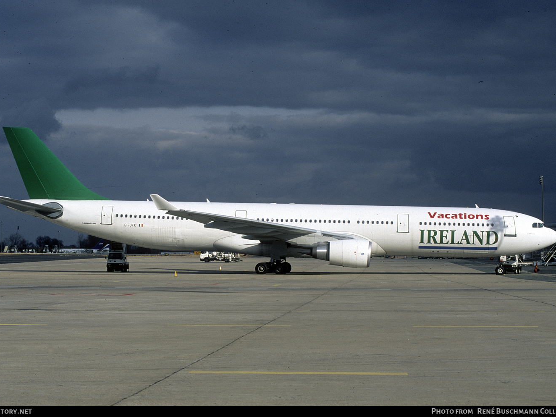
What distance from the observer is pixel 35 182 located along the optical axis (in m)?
29.0

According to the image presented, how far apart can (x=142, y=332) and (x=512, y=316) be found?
25.2 feet

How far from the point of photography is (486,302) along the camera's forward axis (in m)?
14.3

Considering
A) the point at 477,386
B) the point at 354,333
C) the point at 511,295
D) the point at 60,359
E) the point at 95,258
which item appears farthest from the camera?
the point at 95,258

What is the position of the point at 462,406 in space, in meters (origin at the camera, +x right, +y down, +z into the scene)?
(1.69, 1.81, 4.90)

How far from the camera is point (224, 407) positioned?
483 cm

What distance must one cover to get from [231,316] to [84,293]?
6.78 meters

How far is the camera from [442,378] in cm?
595

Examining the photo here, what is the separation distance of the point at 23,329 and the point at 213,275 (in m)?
18.1

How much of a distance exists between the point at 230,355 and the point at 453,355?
9.95 feet

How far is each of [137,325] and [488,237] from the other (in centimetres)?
2254

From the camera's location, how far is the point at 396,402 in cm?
501

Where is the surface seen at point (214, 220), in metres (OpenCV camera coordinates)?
(-3.04, 0.57, 25.80)

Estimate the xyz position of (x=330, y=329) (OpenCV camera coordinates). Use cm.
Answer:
(93, 216, 956)

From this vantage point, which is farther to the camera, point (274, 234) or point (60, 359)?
point (274, 234)

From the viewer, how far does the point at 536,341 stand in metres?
8.38

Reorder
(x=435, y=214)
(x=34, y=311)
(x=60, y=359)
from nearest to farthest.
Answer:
(x=60, y=359), (x=34, y=311), (x=435, y=214)

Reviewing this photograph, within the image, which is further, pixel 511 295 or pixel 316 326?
pixel 511 295

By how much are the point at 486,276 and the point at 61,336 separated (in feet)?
77.6

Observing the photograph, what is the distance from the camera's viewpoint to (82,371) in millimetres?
6220

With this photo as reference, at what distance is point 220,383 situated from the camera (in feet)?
18.6

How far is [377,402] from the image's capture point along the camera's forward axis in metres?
5.04

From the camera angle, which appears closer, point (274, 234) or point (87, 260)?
point (274, 234)
